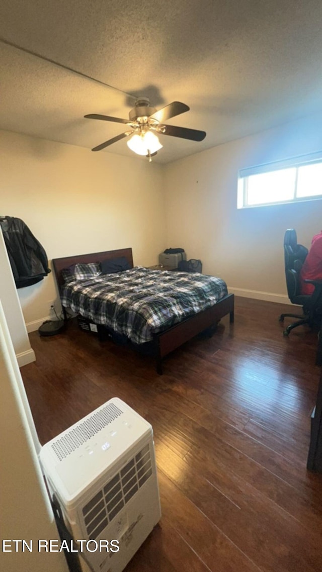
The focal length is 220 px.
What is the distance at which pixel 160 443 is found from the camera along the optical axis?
4.60ft

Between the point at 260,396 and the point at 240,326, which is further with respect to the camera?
the point at 240,326

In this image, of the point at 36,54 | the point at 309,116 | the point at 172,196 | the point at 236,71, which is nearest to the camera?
the point at 36,54

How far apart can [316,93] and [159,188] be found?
2873 mm

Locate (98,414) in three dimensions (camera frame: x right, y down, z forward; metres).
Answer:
(-0.27, 0.56, 0.95)

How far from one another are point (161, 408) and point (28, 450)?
126 centimetres

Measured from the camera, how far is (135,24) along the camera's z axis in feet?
4.47

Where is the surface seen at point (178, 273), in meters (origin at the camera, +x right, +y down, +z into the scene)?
(0.27, -0.19, 3.28)

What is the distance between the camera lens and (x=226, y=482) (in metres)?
1.16

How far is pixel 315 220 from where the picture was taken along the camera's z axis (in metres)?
3.01

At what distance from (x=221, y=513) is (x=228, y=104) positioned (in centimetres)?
341

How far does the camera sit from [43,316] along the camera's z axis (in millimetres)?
3229

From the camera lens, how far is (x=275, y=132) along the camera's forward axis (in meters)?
3.08

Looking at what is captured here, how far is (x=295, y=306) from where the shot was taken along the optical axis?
3.32m

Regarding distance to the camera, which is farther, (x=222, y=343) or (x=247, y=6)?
(x=222, y=343)

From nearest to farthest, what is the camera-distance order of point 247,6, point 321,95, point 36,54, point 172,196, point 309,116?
point 247,6 < point 36,54 < point 321,95 < point 309,116 < point 172,196

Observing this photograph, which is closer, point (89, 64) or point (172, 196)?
point (89, 64)

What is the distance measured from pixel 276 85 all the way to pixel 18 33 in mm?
2174

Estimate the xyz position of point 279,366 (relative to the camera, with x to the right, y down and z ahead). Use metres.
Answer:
(1.11, 0.76, 2.03)

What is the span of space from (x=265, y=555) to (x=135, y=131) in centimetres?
299

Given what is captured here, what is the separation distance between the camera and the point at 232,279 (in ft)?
13.4

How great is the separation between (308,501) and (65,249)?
141 inches

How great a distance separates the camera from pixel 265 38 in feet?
5.04
